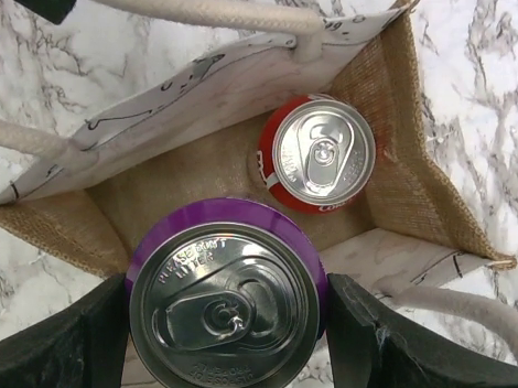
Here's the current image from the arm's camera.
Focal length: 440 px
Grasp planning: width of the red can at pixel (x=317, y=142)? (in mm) 60 mm.
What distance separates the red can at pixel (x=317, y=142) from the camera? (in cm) 22.2 cm.
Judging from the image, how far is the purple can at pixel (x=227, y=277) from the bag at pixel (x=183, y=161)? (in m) 0.225 m.
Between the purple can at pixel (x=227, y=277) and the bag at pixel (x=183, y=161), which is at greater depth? The bag.
